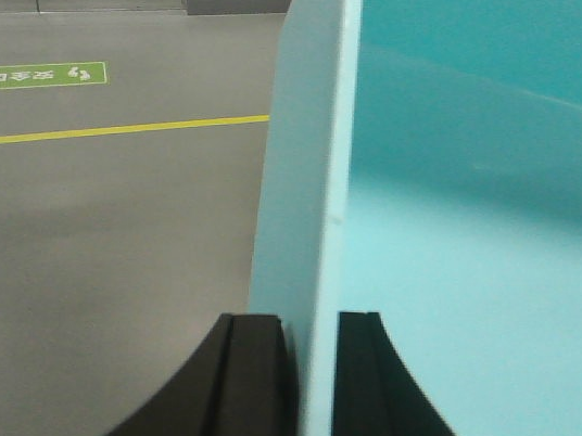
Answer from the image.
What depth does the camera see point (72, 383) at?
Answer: ~132.2 cm.
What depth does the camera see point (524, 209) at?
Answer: ~23.4 cm.
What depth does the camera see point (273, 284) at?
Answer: ~16.0 cm.
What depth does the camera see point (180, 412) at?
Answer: ~8.6 cm.
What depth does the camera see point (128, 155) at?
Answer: ~207.9 cm.
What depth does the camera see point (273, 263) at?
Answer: ~17.1 cm.
